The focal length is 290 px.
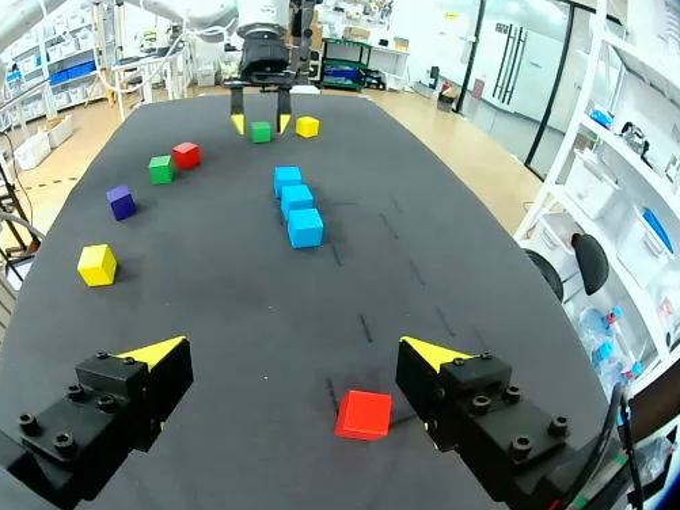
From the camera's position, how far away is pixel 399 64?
394.7 cm

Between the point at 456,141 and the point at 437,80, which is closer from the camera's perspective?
the point at 456,141

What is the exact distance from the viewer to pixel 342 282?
28.1 centimetres

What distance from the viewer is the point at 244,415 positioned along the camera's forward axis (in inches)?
6.95

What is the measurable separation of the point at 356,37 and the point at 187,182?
175.83 inches

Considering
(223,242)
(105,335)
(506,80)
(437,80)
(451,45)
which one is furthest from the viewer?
(437,80)

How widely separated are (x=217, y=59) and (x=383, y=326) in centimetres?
428.4

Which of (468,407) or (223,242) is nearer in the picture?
(468,407)

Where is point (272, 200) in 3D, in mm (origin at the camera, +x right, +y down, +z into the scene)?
(-86, -70, 353)

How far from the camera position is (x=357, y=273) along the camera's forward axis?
0.294 metres

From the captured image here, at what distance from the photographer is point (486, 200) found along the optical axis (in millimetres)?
2072

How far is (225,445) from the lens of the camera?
0.515 ft

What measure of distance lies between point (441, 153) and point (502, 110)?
1.781 meters

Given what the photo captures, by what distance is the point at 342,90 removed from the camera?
3.582 metres

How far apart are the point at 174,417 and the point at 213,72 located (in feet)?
13.467

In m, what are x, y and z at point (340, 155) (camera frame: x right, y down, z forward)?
(0.002, -0.170, 0.471)

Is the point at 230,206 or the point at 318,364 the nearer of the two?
the point at 318,364

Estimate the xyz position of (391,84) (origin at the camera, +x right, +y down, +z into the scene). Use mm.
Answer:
(910, -2720, 3999)

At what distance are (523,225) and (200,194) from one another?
1.637 m

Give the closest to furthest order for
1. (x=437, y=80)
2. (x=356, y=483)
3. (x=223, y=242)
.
(x=356, y=483) → (x=223, y=242) → (x=437, y=80)

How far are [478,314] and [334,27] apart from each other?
4537mm

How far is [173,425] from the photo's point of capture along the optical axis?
0.155 metres

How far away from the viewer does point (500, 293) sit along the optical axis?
31.0cm
